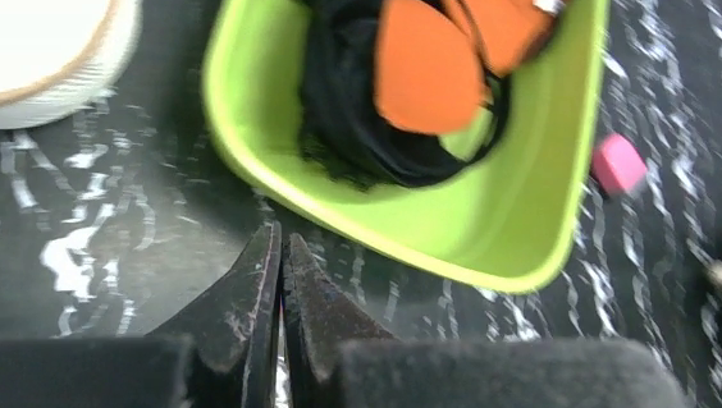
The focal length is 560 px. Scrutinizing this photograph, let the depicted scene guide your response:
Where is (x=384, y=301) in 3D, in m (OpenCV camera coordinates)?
(0.016, 0.070, 0.409)

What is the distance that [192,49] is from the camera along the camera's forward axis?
36.0cm

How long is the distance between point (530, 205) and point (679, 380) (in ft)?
0.883

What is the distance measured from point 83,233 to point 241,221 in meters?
0.099

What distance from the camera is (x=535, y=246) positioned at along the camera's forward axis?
407 mm

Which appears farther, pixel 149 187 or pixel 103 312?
pixel 149 187

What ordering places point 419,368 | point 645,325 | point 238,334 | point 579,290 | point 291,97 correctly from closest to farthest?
point 419,368, point 238,334, point 291,97, point 579,290, point 645,325

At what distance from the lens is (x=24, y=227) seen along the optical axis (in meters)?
0.292

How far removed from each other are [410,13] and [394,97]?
70 millimetres

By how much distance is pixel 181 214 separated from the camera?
0.341m

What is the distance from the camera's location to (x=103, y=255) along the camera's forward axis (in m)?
0.313

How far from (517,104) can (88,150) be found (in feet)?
1.124

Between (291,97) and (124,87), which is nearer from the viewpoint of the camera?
(124,87)

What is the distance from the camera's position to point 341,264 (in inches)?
15.59

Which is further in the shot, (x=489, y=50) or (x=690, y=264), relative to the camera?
(x=690, y=264)

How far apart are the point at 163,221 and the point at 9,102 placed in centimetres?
13.9

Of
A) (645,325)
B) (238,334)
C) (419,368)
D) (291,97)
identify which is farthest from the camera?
(645,325)

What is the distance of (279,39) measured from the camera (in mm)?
393

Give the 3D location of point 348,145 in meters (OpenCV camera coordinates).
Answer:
(-0.008, -0.036, 0.333)

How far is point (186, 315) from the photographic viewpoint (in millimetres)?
87

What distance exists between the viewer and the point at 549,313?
1.612ft

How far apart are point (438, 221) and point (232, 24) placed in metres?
0.228

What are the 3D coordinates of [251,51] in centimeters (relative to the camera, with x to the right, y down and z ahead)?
(-7.7, -10.7, 37.6)
